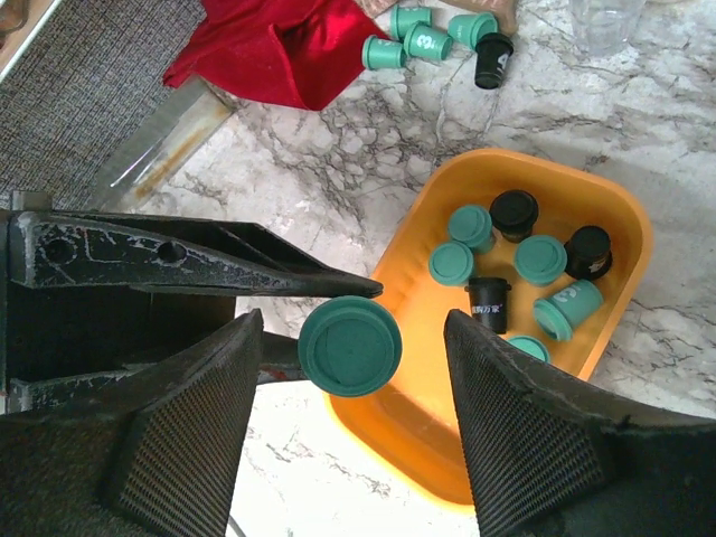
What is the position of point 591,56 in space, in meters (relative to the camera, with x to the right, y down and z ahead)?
(0.211, -0.196, 0.397)

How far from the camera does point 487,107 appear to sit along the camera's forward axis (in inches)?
16.68

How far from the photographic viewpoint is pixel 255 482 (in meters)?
0.399

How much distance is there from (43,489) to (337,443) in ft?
1.151

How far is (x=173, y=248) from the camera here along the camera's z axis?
0.151 m

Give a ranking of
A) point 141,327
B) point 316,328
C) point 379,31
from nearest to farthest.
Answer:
point 316,328 → point 141,327 → point 379,31

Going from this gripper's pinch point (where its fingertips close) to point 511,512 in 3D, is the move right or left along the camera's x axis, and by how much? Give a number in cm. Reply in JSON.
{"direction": "right", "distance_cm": 3.4}

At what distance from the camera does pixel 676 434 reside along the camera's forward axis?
0.041m

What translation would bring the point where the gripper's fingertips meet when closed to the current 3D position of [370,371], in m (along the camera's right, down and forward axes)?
(0.009, 0.017, 0.001)

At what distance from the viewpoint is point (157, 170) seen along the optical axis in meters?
0.592

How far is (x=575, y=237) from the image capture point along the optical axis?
31.0 centimetres

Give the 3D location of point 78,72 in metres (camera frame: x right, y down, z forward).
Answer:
(-0.367, -0.259, 0.567)

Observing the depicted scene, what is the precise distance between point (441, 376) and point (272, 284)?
236 millimetres

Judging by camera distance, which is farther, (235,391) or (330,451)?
(330,451)

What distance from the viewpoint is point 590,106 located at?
382 millimetres

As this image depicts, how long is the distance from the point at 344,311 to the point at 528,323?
24.2 cm

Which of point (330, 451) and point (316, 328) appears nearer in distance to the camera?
point (316, 328)

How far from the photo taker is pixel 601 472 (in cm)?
5.2

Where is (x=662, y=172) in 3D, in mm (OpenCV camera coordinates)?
(238, -77, 342)

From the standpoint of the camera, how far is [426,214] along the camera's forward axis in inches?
14.01

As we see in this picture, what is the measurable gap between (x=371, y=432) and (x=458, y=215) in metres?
0.181

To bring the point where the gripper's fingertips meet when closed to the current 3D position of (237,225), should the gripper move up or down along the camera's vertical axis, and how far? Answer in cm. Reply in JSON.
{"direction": "up", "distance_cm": 3.9}

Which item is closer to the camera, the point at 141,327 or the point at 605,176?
the point at 141,327

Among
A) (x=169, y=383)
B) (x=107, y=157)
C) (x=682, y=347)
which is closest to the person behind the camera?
(x=169, y=383)

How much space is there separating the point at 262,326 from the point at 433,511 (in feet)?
0.867

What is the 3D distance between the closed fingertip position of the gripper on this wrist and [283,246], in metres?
0.065

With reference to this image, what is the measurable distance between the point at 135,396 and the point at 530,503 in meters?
0.071
